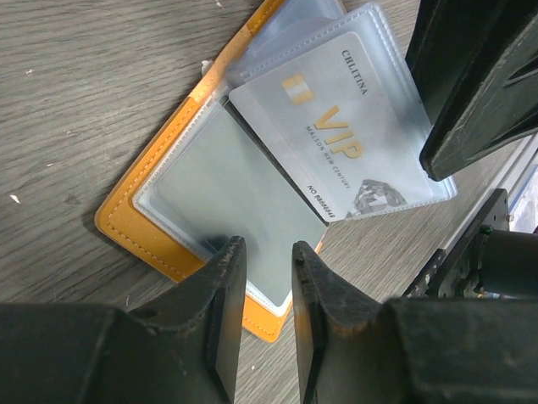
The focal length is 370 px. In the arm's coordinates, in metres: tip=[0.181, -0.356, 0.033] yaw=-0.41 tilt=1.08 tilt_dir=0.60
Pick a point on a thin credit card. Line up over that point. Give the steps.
Thin credit card: at (318, 111)
Where the gripper would land: (237, 242)
Error right in the image ≈ 0.006 m
Error up in the image ≈ 0.053 m
Image right, in the arm's axes = (cos(yaw), sin(yaw)) = (cos(-0.41), sin(-0.41)) = (0.917, -0.399)
Image up, in the arm's axes = (-sin(yaw), cos(yaw)) = (0.399, 0.917)
Move = error right × image right + error up × image up = 0.006 × (0.917, -0.399) + 0.053 × (0.399, 0.917) = (0.027, 0.046) m
Goal = tip + move = (0.181, -0.356) + (0.027, 0.046) = (0.208, -0.310) m
Distance to move = √(0.027² + 0.046²) = 0.053 m
Already lined up (within 0.02 m)? 0.053 ≥ 0.02, so no
